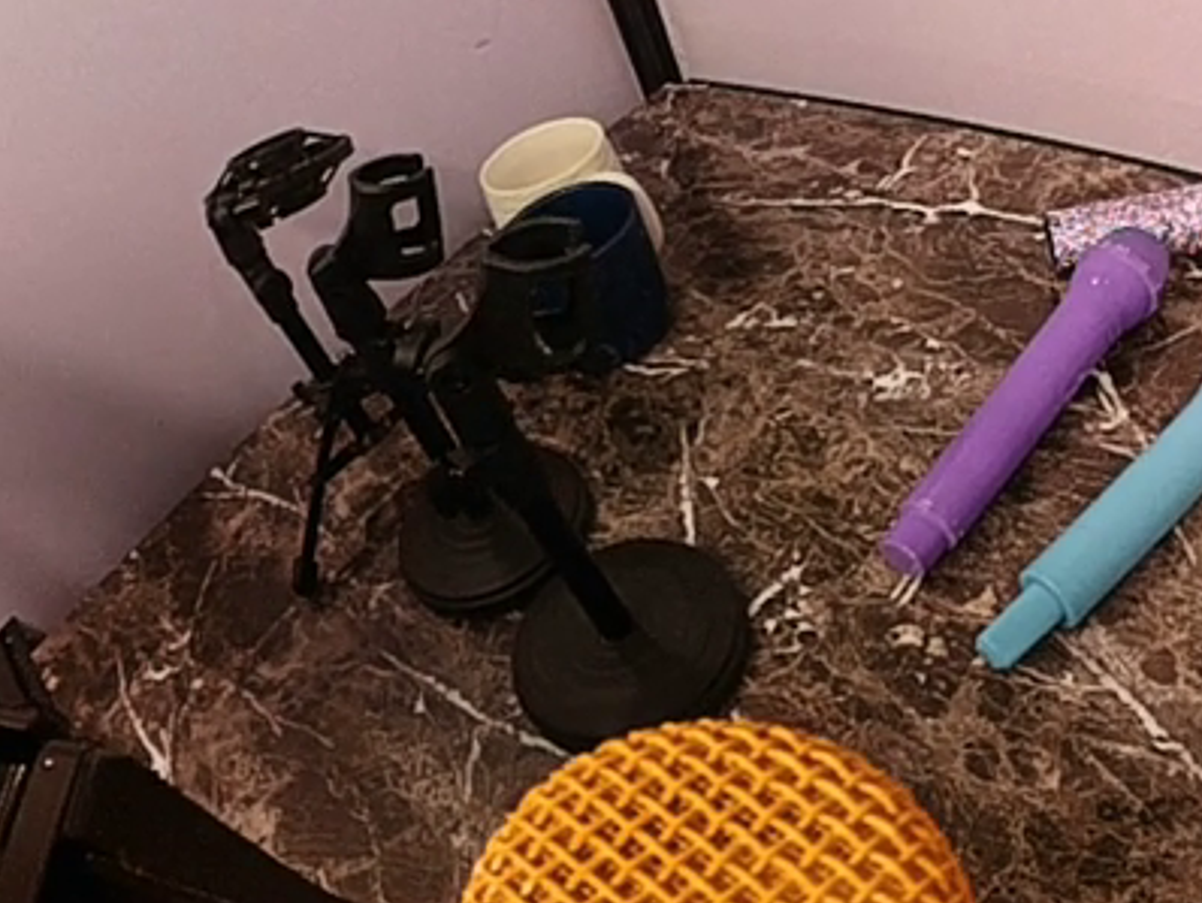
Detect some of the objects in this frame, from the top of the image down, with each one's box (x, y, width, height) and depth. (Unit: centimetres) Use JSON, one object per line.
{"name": "white mug", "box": [480, 118, 184, 130], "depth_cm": 67.2}
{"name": "dark blue mug", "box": [480, 181, 190, 200], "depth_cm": 33.7}
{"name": "black microphone stand", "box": [423, 223, 329, 529], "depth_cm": 46.0}
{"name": "purple microphone", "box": [882, 230, 287, 350], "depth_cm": 50.0}

